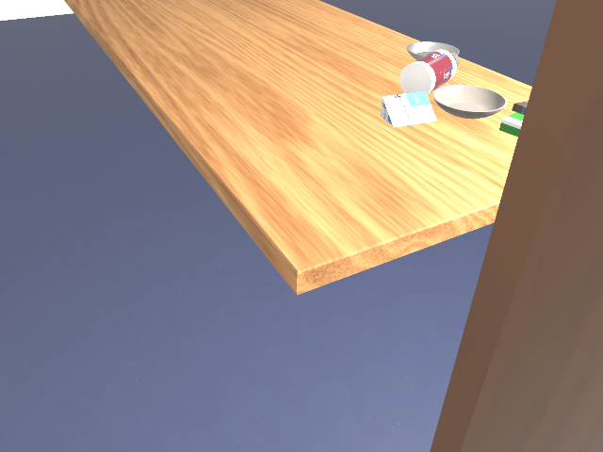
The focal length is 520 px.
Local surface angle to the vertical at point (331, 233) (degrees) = 90
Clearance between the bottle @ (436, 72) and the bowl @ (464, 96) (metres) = 0.008
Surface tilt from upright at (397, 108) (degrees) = 54
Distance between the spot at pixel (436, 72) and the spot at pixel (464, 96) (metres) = 0.058
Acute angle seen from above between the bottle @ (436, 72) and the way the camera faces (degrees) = 37
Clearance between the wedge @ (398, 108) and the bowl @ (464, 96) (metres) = 0.008
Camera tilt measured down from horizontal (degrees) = 35
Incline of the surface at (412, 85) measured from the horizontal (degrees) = 90
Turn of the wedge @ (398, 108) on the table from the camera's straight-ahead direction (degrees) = 69
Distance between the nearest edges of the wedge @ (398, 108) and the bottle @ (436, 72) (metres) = 0.034
